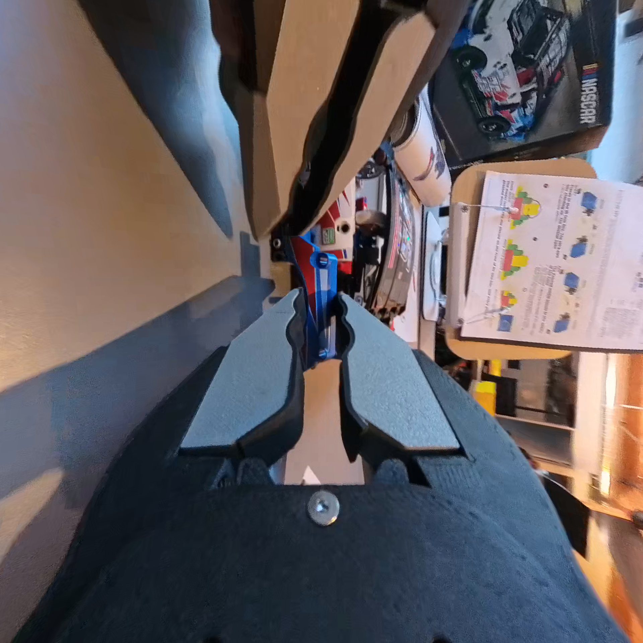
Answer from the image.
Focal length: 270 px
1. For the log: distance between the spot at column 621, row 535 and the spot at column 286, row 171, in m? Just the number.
7.65
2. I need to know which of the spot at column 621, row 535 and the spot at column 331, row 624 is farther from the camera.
spot at column 621, row 535
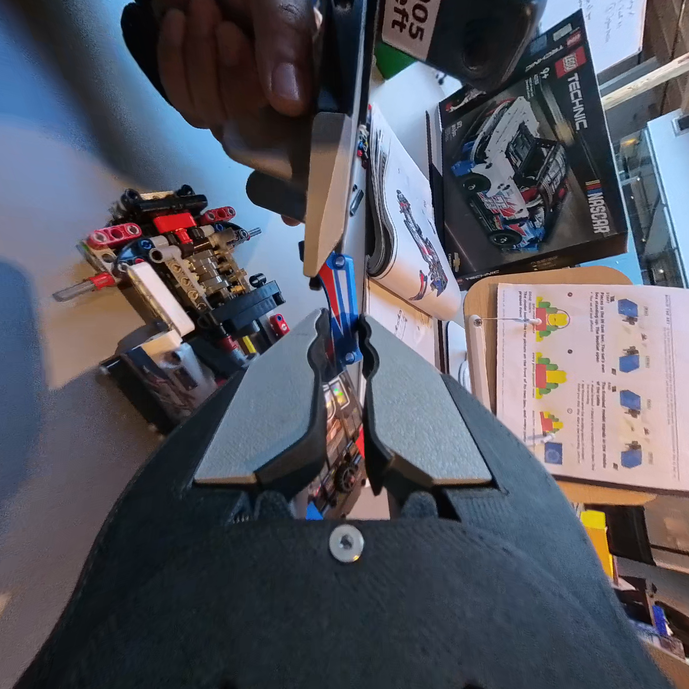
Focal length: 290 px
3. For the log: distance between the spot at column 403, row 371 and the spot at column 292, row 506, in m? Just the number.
0.12
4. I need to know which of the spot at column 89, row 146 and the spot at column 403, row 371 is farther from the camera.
spot at column 89, row 146
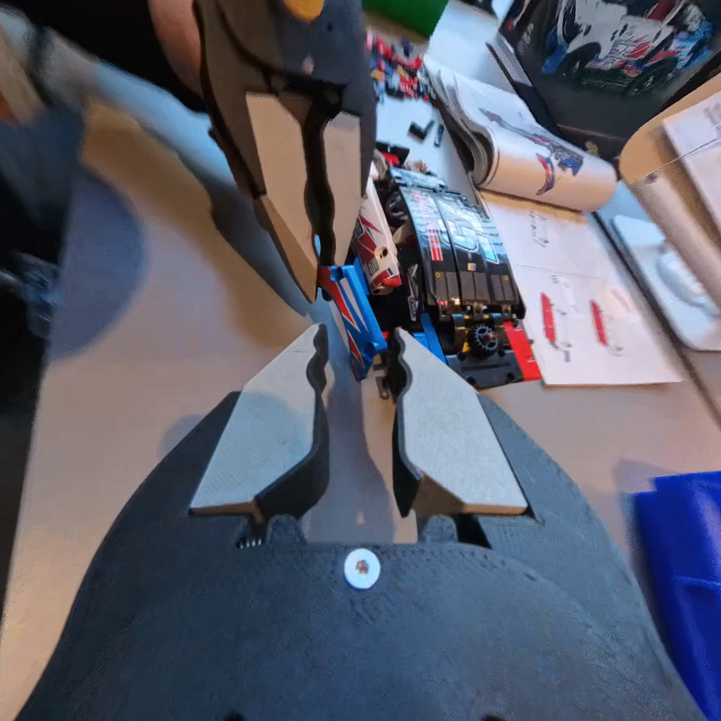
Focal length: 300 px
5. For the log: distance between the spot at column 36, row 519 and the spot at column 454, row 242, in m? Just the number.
0.25
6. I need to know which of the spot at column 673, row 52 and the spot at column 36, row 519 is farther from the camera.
spot at column 673, row 52
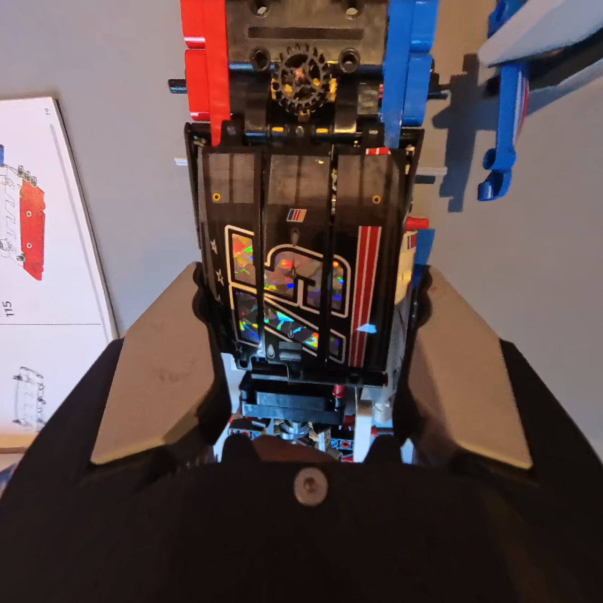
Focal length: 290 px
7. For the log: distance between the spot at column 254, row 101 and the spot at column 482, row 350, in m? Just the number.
0.11
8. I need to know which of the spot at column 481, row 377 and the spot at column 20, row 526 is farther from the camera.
spot at column 481, row 377
